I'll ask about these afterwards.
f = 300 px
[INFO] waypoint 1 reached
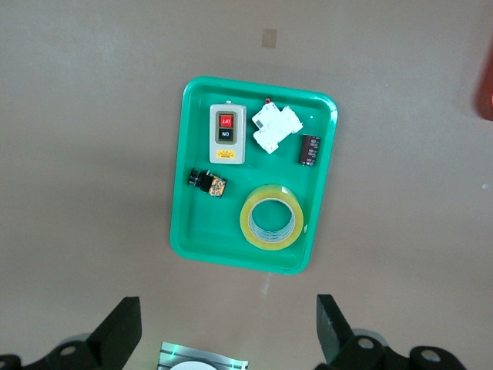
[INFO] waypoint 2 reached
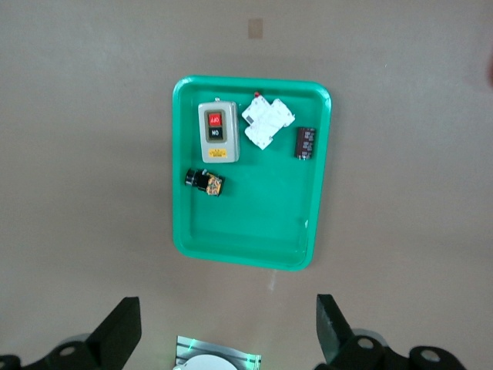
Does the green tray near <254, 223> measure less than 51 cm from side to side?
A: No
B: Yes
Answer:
B
